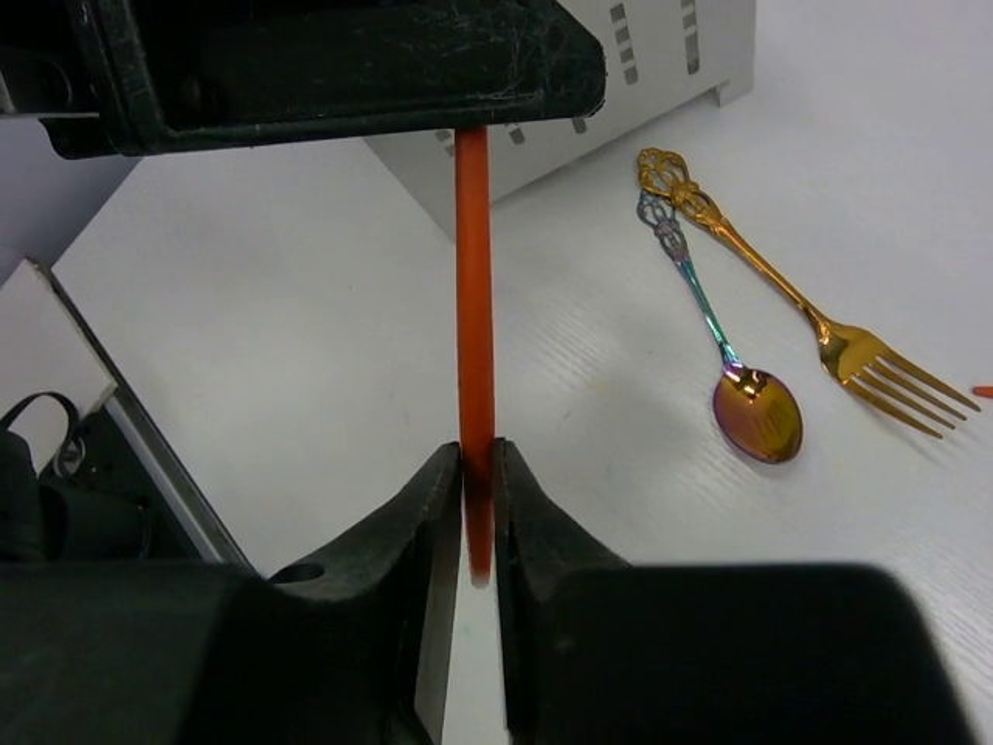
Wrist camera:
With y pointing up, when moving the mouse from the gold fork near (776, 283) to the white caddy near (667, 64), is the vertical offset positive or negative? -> Positive
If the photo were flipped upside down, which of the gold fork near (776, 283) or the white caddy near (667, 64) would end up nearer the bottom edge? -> The white caddy
